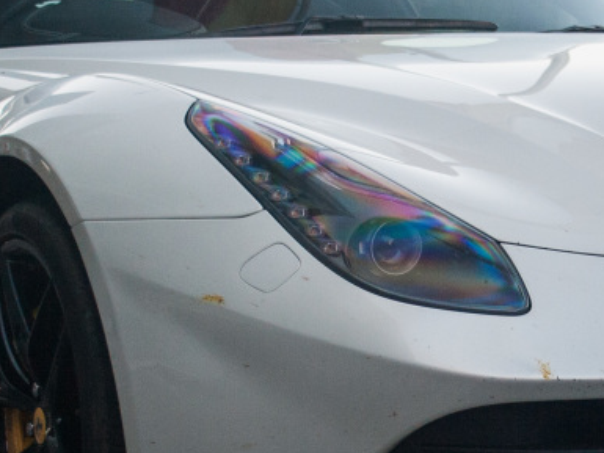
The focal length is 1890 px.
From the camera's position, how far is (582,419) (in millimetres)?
2483

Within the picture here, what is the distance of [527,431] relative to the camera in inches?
97.7

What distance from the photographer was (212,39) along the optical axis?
3757mm

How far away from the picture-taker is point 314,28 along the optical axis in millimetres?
3852

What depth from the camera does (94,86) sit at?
10.3ft

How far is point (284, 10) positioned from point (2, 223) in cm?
100

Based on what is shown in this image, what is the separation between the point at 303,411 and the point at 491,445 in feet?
0.84

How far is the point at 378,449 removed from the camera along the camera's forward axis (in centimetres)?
249

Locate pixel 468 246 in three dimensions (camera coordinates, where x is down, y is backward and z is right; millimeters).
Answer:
(28, -2582, 228)

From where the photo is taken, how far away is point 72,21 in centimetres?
388

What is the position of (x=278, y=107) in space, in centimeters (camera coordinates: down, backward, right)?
(-19, -299, -4)

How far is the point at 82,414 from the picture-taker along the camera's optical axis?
2.84m

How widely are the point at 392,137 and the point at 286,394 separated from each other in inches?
20.3

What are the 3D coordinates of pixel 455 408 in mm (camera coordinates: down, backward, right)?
(236, -2448, 199)

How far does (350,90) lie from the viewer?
314 centimetres
